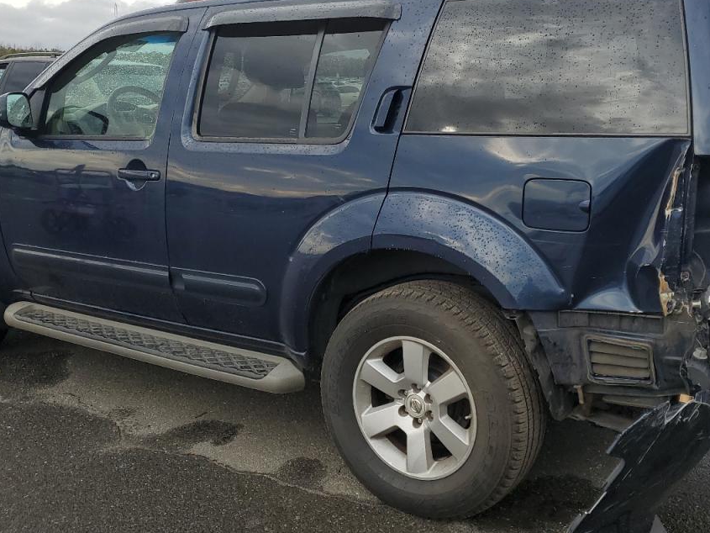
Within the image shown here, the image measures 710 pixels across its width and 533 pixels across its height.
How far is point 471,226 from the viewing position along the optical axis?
2.75 meters

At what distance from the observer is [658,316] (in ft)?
8.26

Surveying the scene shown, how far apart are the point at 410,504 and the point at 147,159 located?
180 cm

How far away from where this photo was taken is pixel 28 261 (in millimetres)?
4168

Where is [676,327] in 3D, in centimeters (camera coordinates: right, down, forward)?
(97, 18, 251)

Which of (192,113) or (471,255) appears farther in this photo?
(192,113)

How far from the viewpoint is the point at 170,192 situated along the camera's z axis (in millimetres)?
3518

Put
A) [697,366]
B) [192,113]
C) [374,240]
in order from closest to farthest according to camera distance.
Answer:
[697,366] < [374,240] < [192,113]

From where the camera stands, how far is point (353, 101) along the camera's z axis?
3128 millimetres

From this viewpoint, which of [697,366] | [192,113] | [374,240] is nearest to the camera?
[697,366]

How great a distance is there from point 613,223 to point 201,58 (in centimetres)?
195

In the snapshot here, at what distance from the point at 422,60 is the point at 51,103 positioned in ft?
6.79

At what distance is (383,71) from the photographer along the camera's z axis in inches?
120

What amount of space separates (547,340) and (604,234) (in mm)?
390

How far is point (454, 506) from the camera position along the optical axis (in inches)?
115

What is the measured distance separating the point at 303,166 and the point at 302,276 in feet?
1.36

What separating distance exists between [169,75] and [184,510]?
1830 mm

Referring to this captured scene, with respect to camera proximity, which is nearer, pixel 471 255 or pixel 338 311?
pixel 471 255

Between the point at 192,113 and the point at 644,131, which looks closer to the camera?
the point at 644,131

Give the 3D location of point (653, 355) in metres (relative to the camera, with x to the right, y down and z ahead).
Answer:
(0.91, 0.27, 2.54)

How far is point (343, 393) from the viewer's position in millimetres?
3120

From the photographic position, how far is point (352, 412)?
3.11 meters

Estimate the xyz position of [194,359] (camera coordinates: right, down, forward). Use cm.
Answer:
(-67, 39, 354)
